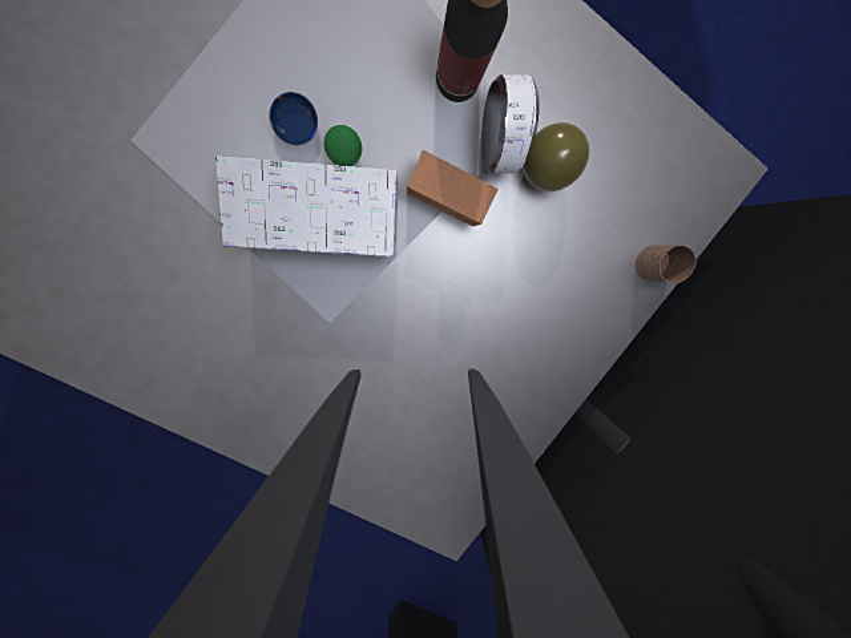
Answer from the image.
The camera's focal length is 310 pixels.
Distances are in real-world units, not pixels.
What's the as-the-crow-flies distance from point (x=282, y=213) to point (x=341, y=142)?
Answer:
approx. 9.3 centimeters
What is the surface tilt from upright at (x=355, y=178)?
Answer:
approx. 90°
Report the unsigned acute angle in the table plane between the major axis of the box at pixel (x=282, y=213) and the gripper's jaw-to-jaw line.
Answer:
approx. 4°
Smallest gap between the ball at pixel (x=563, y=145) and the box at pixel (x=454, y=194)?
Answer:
approx. 4.0 centimeters
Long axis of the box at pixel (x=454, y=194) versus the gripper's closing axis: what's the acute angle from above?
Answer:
approx. 26°
